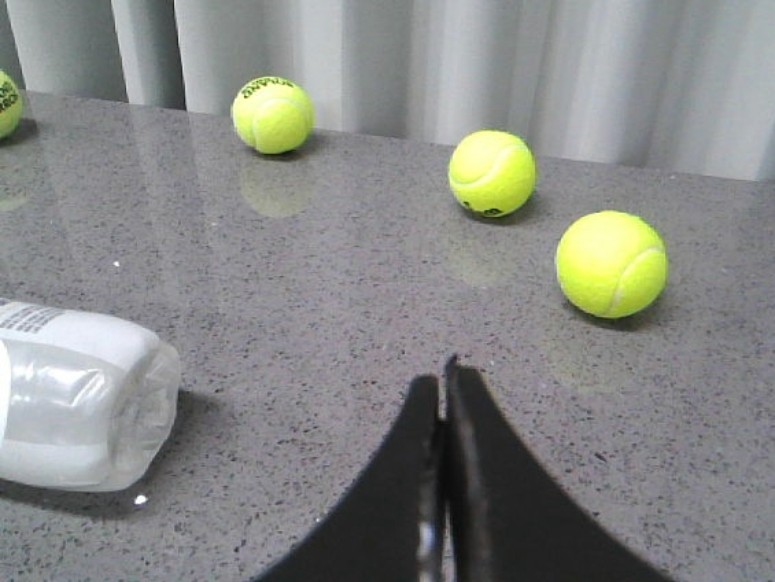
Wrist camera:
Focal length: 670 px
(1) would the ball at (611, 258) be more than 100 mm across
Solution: no
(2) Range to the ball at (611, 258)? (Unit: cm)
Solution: 39.6
